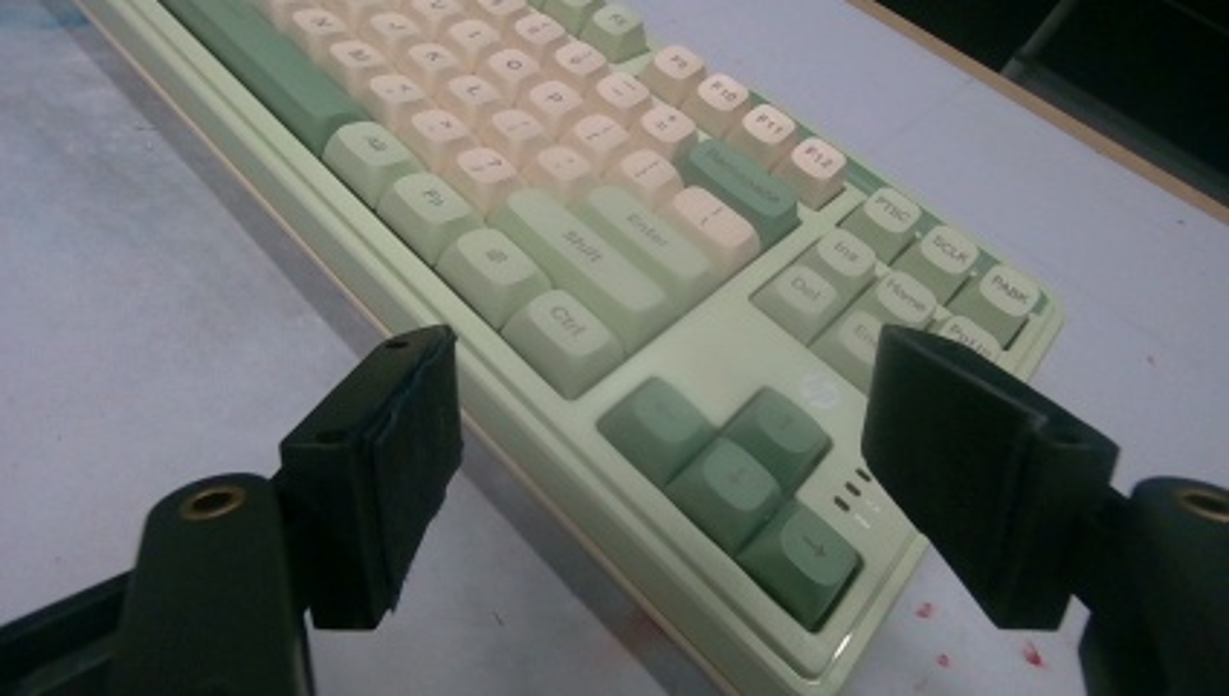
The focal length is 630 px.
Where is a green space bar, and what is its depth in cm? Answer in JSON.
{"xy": [297, 91], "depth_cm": 16.4}
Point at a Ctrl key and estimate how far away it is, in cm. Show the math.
Pixel: (557, 334)
Endpoints: (528, 305), (599, 376)
Size in pixels = √((599 − 528)² + (376 − 305)²) = 100 px
True size ≈ 2.2 cm
Depth = focal length × true size / size in pixels = 630 × 2.2 / 100 = 13.9 cm
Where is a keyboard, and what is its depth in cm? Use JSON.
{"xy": [557, 195], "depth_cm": 16.5}
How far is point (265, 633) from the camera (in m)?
0.050
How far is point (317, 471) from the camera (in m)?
0.067
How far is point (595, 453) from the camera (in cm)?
12.8
